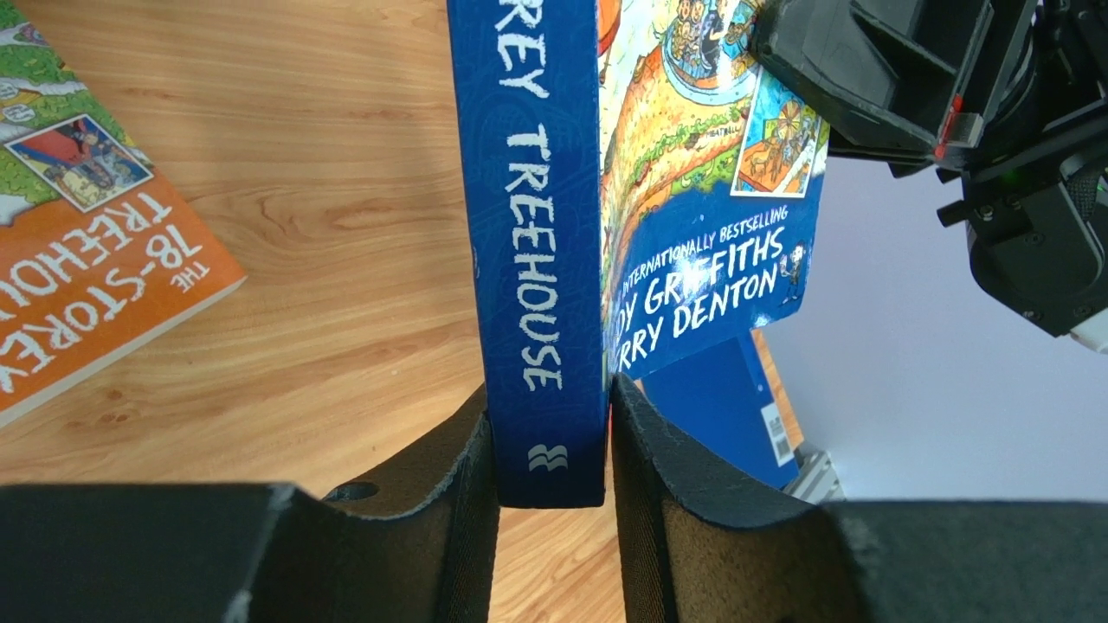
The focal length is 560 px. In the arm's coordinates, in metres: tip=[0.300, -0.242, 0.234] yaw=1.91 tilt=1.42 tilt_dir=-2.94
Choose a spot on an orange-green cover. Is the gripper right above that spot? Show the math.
Orange-green cover: pixel (79, 259)
Where the gripper would land: (558, 388)
Offset right in the image ≈ -0.115 m
Offset up in the image ≈ 0.083 m
Image right, in the arm's axes = (cos(yaw), sin(yaw)) = (cos(1.91), sin(1.91)) = (-0.333, 0.943)
Image up, in the arm's axes = (-sin(yaw), cos(yaw)) = (-0.943, -0.333)
Move = offset right × image right + offset up × image up = -0.115 × (-0.333, 0.943) + 0.083 × (-0.943, -0.333) = (-0.040, -0.136) m
New position = tip + move = (0.300, -0.242) + (-0.040, -0.136) = (0.260, -0.378) m
Length of the move = √((-0.040)² + (-0.136)²) = 0.142 m
Lined up (within 0.02 m)? 0.142 ≥ 0.02, so no
